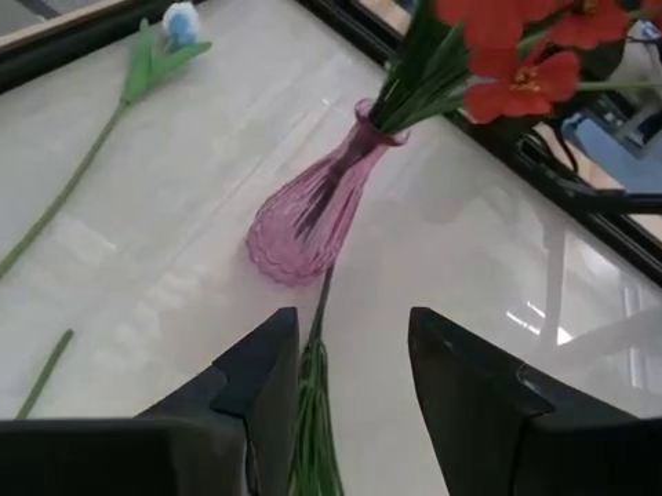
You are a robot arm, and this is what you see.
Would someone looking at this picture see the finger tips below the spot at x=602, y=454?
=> No.
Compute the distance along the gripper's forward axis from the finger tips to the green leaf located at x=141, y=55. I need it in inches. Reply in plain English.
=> About 12.1 inches, forward only.
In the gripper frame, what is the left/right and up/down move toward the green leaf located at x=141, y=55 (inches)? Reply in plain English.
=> To line the gripper up with the green leaf located at x=141, y=55 in its own frame, it should move 6.1 inches to the left and 3.3 inches up.
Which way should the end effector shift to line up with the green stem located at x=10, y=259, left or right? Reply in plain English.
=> Left, I think.
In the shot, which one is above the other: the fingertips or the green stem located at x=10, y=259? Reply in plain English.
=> In the shot, the green stem located at x=10, y=259 is above the fingertips.
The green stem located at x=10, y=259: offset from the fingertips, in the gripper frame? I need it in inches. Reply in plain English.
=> It's 7.4 inches to the left, 1.5 inches down and 5.7 inches forward.
